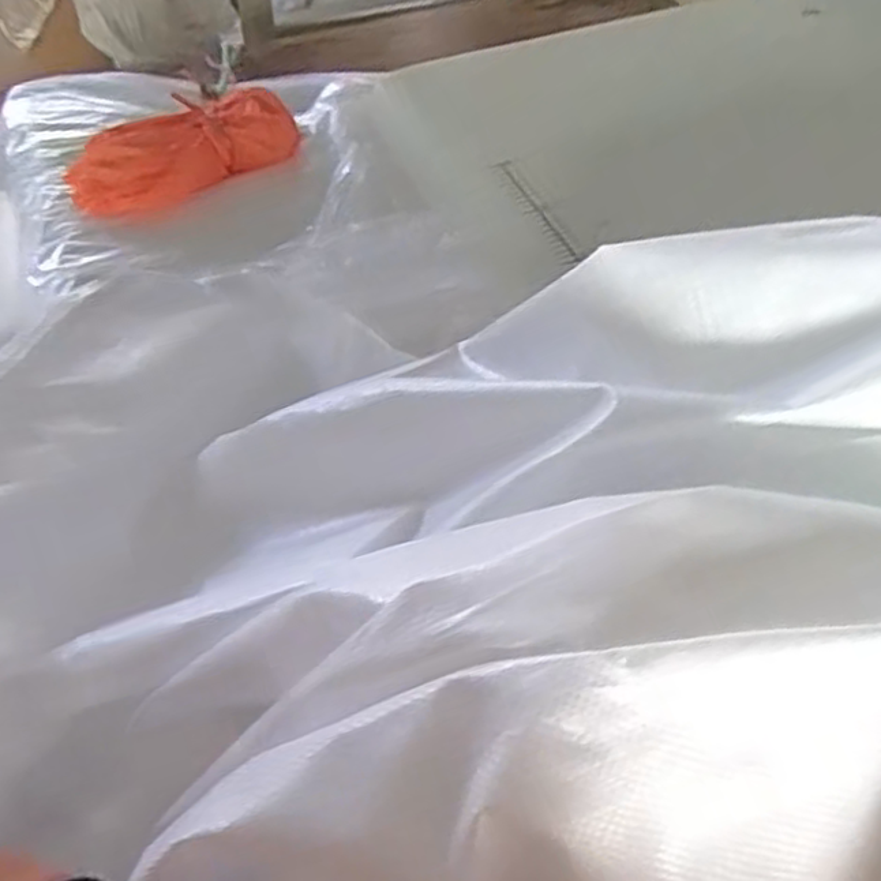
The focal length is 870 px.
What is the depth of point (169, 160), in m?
0.962
